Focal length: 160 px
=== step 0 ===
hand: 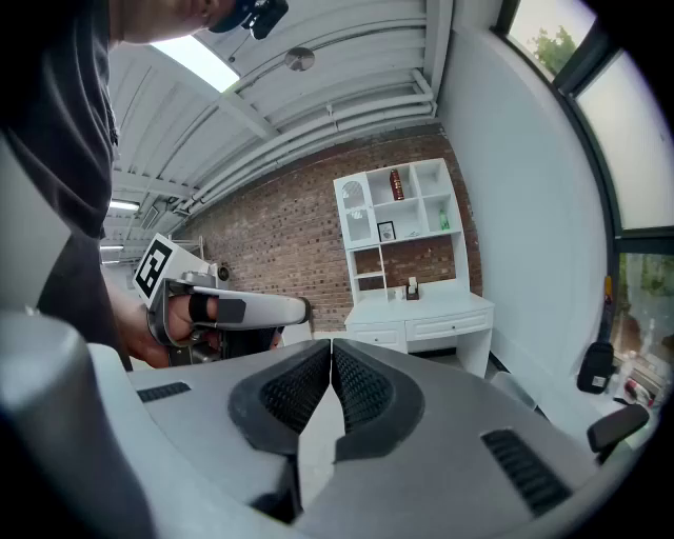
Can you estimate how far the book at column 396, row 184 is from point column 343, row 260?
3.0 feet.
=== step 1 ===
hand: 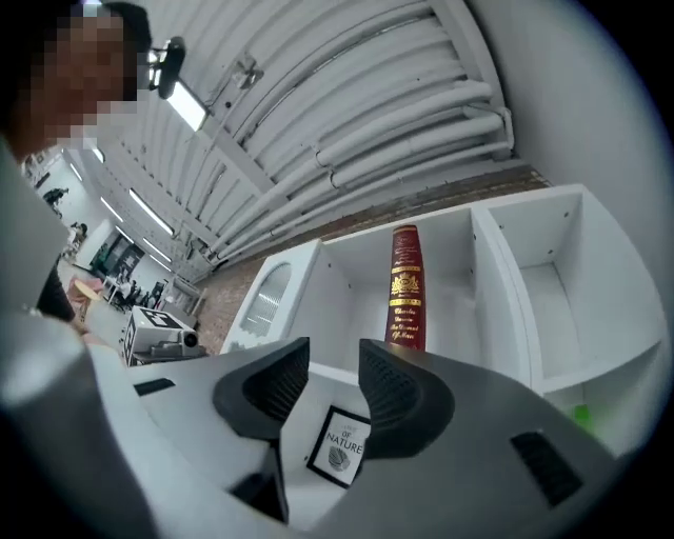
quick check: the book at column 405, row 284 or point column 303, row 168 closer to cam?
The book at column 405, row 284.
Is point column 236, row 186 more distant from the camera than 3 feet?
Yes.
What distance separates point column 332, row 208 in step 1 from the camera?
3.7 feet.
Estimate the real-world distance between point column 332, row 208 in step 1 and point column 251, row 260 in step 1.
4.3 feet.
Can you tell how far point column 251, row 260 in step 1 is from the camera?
6.1 feet.
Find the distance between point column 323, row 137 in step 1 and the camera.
3.4 feet.
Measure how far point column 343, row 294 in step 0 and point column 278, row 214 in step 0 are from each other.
4.2 feet.
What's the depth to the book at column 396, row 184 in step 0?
3.9 feet.
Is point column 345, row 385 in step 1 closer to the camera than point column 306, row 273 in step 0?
Yes.
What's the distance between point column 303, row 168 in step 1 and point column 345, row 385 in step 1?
3.6 feet.
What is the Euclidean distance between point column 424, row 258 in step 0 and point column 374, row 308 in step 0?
2.5 feet.
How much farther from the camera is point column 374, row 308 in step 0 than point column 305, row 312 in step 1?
2.8 feet.
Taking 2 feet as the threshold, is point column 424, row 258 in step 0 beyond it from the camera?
Yes.
